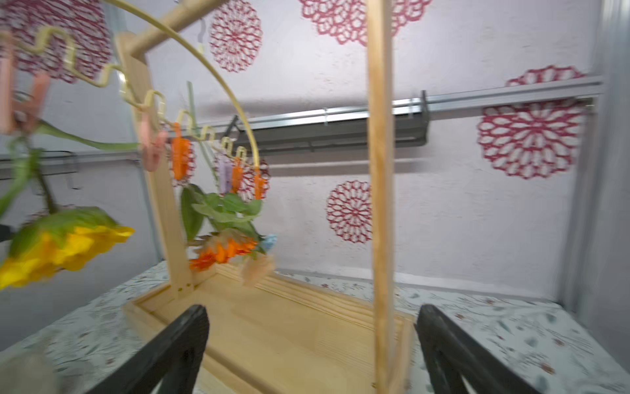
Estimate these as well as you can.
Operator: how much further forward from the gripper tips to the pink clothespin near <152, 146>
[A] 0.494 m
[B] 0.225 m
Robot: [B]
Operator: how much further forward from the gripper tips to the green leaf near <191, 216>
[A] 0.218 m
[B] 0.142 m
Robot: [A]
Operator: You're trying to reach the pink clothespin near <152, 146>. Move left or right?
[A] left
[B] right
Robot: [A]
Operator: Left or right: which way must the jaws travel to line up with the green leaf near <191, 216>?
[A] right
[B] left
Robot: [B]
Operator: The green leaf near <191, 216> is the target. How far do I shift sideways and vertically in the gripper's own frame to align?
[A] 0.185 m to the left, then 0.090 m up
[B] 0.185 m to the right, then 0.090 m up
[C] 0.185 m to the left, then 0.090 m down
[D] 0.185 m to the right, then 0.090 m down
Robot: [C]
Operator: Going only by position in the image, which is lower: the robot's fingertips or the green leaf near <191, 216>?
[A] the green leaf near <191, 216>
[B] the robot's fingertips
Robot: [B]
